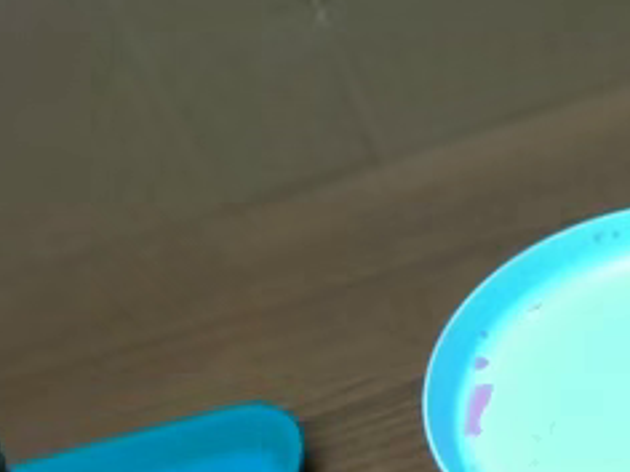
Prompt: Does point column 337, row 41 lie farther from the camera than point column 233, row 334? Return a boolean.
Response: True

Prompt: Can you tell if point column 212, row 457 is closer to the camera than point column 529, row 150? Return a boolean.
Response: True

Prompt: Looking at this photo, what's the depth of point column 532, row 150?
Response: 568 mm

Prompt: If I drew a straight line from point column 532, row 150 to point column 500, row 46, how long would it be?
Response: 82 mm

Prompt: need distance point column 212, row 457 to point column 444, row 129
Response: 308 mm

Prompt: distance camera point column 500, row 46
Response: 594 mm

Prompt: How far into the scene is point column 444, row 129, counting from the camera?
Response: 635 mm

